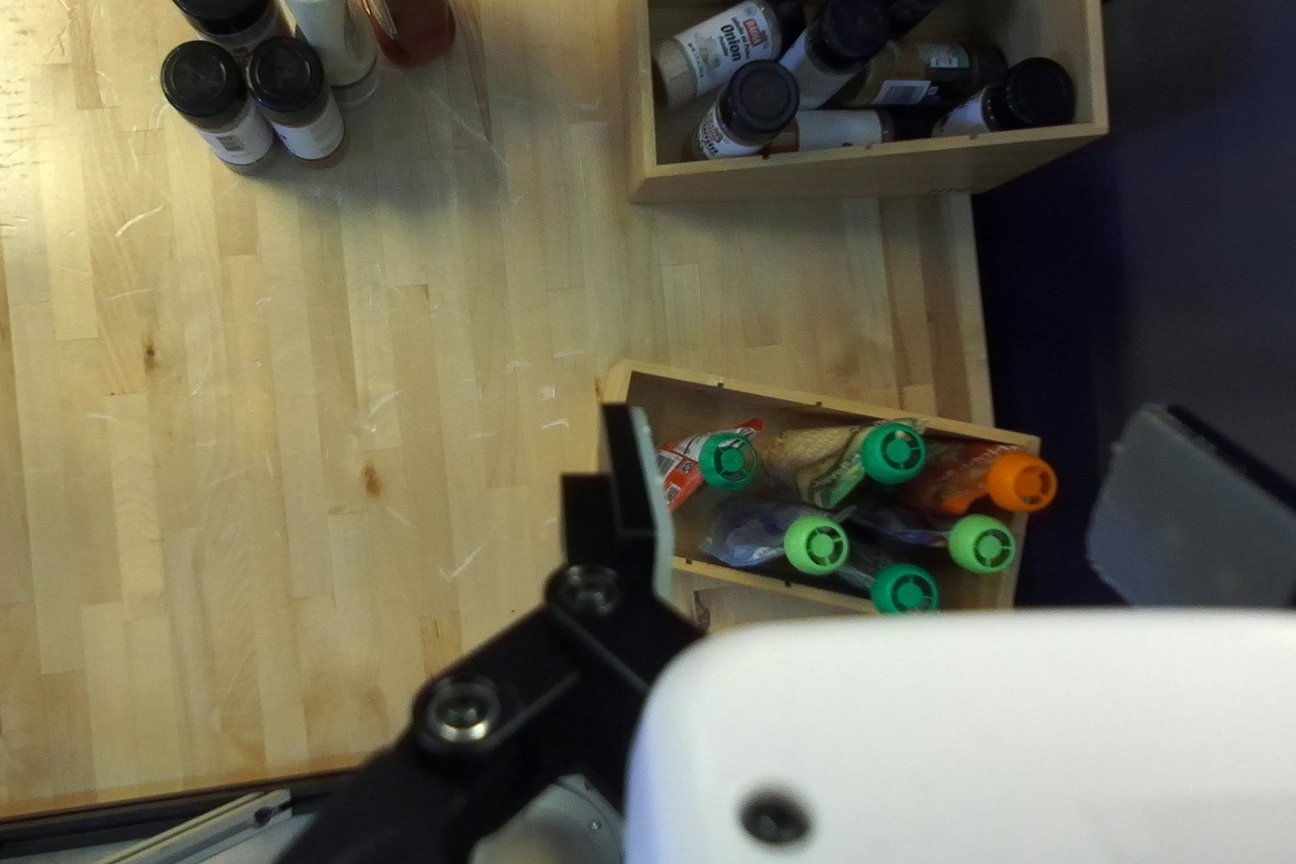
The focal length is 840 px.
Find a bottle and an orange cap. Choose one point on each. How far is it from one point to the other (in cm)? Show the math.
Bottle: at (200, 79), depth: about 47.8 cm
Orange cap: at (1022, 478), depth: about 45.0 cm
Difference in the image plane: about 50.5 cm
Depth difference = 47.8 - 45.0 = 2.8 cm
Distance = sqrt(difference in the image plane^2 + depth difference^2) = sqrt(50.5^2 + 2.8^2) = 50.6 cm
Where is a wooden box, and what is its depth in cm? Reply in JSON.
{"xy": [926, 160], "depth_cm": 53.8}
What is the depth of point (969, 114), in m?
0.553
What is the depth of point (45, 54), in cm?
57.6
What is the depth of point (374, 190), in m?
0.594
